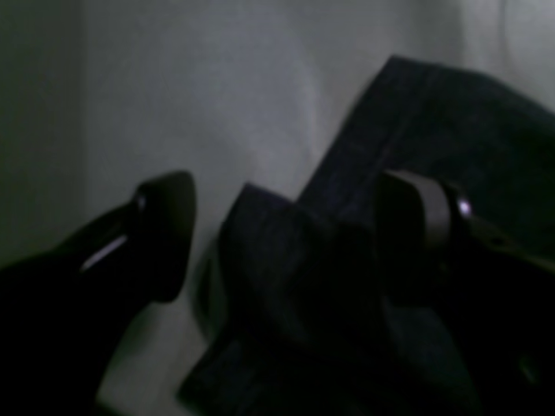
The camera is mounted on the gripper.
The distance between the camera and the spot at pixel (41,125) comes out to 153 millimeters.
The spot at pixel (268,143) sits 156 millimeters from the camera.
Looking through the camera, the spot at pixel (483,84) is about 150 millimeters away.
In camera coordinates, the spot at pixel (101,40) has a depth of 164 millimeters.
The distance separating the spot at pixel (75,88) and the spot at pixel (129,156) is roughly 46 millimeters.
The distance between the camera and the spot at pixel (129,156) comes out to 151 millimeters.
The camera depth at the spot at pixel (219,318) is 138 millimeters.
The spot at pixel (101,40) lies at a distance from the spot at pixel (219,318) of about 152 millimeters.
